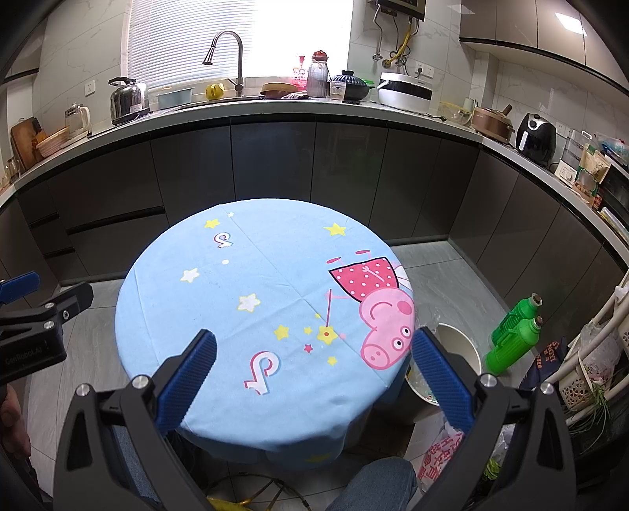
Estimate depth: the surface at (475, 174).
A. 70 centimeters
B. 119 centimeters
B.
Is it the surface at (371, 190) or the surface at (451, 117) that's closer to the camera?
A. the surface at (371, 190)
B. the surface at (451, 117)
A.
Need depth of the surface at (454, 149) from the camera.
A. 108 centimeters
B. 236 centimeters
A.
